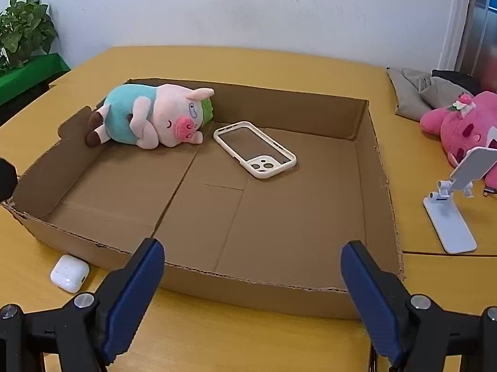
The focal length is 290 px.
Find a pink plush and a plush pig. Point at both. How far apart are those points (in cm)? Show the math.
Pink plush: at (485, 120), depth ≈ 41.1 cm
Plush pig: at (142, 115), depth ≈ 41.0 cm
Offset in the image plane ≈ 60.9 cm
Depth offset = 41.1 − 41.0 = 0.1 cm
Distance = √(offset in the image plane² + depth offset²) = √(60.9² + 0.1²) = 60.9 cm
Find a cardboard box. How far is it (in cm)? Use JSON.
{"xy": [243, 240], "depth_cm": 33.0}
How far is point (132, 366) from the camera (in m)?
0.204
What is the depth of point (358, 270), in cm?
9.8
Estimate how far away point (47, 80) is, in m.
1.091
